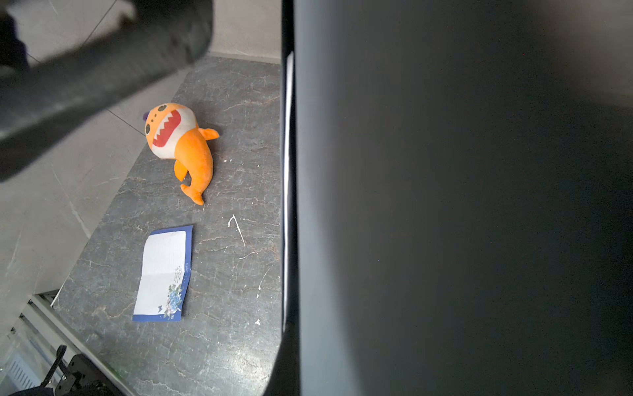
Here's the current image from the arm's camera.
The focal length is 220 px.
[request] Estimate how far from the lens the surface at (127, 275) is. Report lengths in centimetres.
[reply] ~47.1 cm
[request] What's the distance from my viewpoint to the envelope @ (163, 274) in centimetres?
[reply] ~45.0 cm
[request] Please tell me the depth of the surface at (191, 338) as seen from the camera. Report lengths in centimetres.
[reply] ~39.9 cm
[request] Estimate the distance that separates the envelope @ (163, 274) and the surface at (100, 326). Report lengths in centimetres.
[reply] ~16.1 cm
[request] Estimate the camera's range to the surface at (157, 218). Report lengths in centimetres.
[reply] ~49.9 cm
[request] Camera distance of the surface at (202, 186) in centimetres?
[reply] ~47.6 cm
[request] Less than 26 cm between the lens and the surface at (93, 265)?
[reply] no
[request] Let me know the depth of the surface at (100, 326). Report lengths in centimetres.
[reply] ~44.9 cm
